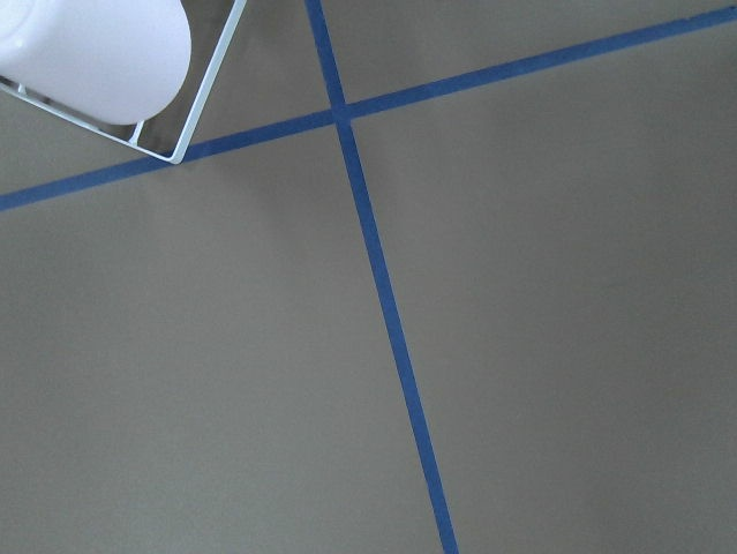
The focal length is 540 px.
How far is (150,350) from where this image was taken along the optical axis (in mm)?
359

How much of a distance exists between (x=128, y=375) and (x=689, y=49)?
0.428 m

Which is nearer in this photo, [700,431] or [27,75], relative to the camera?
[27,75]

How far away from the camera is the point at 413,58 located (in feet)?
1.143

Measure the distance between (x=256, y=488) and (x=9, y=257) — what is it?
22.5cm

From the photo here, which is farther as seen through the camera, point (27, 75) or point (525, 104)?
point (525, 104)

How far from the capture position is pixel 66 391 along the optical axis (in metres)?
0.360

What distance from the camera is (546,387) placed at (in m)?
0.361

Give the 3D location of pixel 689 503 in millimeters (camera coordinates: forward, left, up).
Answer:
(365, -220, -156)

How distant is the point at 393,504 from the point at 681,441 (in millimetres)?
200

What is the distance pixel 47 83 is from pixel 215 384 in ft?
0.695

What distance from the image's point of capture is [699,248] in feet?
1.166

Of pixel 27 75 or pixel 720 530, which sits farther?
pixel 720 530

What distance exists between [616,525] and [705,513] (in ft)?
0.204

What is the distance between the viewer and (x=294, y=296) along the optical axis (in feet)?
1.171

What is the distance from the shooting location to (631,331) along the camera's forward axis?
0.359 m

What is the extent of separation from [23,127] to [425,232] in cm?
27.2

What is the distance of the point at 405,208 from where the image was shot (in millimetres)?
354

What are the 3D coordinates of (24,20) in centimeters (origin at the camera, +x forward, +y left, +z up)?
(18.7, 12.0, 9.0)

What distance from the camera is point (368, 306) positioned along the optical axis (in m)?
0.358

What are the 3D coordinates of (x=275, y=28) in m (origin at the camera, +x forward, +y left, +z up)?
(0.347, 0.060, 0.161)
